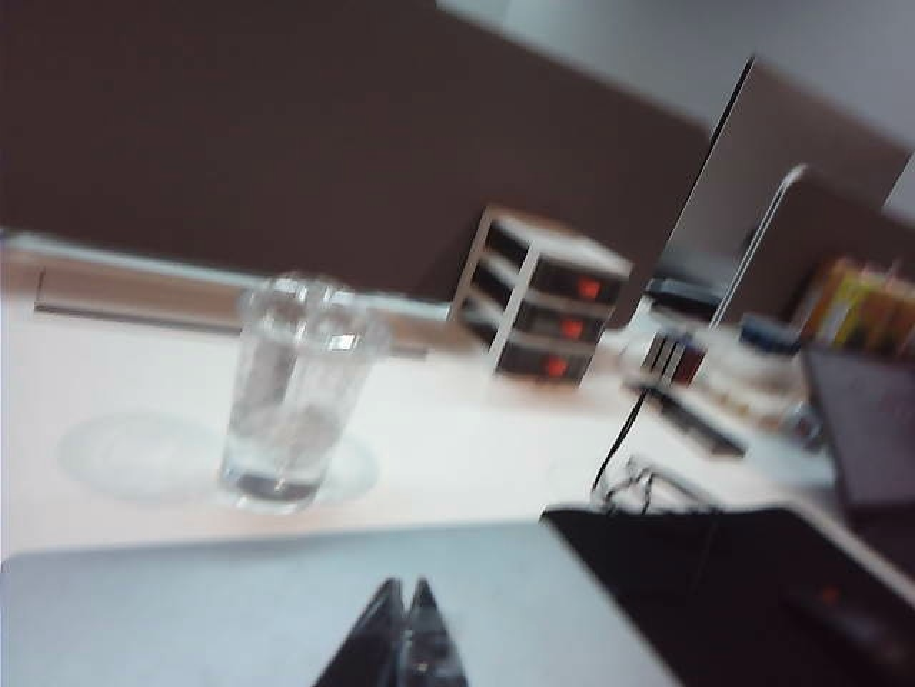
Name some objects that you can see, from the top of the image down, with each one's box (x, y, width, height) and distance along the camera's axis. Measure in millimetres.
- black computer monitor: [659, 59, 252, 237]; 1292 mm
- black computer monitor: [712, 166, 203, 159]; 1091 mm
- small drawer organizer: [450, 206, 180, 178]; 714 mm
- clear glass cup: [220, 273, 169, 239]; 359 mm
- dark laptop: [803, 348, 112, 229]; 779 mm
- black mat: [545, 510, 370, 177]; 490 mm
- silver laptop: [0, 524, 675, 163]; 379 mm

